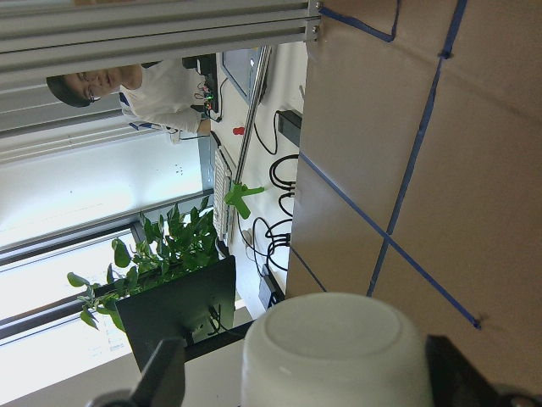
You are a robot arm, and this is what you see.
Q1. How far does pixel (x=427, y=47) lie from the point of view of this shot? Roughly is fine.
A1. 40 cm

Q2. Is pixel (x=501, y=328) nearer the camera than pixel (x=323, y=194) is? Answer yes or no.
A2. Yes

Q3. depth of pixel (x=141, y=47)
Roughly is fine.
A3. 44 cm

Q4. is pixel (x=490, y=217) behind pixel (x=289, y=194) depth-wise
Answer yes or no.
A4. No

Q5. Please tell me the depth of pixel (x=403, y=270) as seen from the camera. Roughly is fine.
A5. 54 cm

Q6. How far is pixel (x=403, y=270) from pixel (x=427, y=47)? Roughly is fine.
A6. 29 cm

